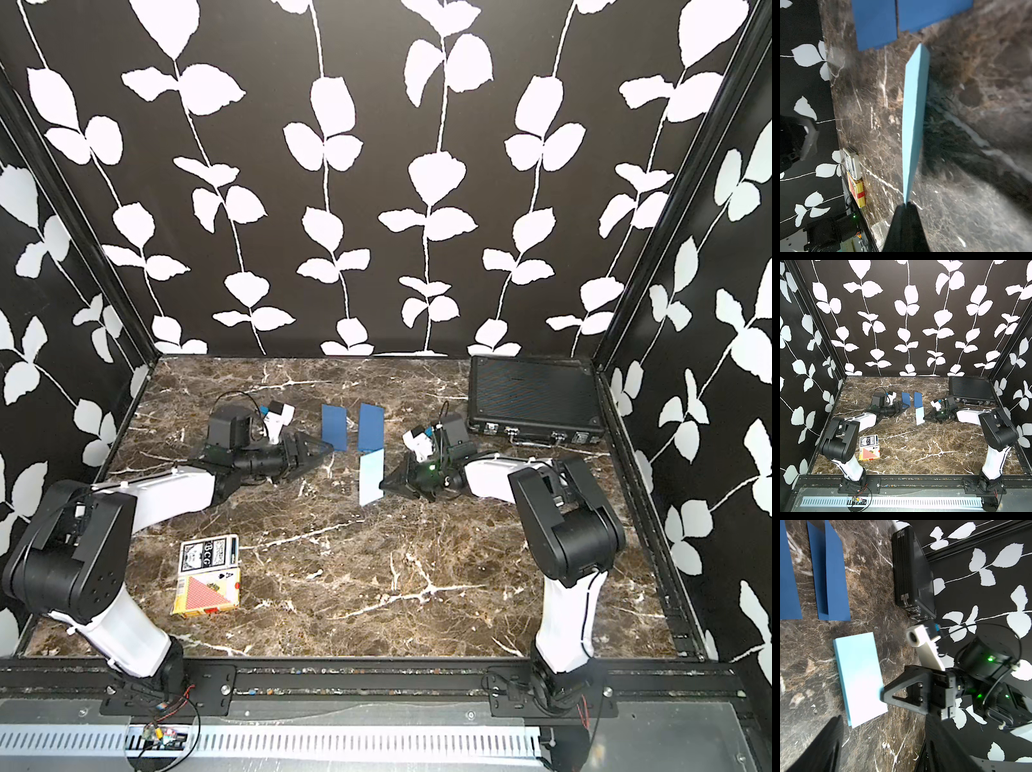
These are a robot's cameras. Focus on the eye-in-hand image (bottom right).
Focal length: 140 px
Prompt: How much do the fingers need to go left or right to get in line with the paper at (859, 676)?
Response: 3.4 centimetres to the left

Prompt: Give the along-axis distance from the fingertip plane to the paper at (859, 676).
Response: about 8.5 centimetres

